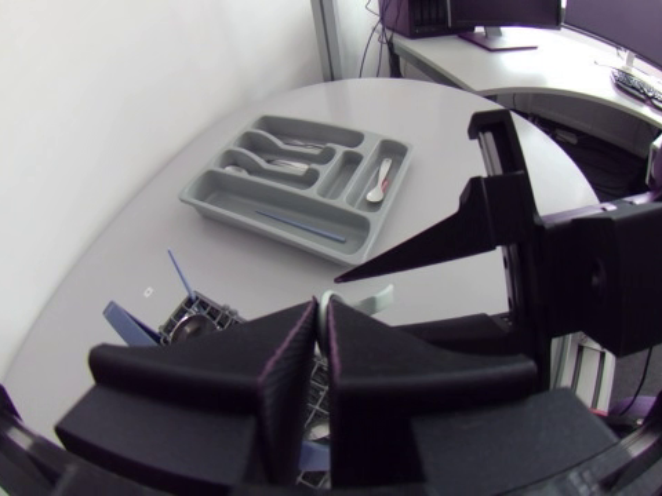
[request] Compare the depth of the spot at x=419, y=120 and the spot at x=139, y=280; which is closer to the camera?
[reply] spot at x=139, y=280
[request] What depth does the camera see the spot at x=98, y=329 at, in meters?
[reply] 0.441
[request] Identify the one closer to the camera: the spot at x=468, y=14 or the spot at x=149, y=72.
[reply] spot at x=149, y=72
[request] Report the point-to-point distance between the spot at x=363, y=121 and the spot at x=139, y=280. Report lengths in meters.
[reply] 0.582
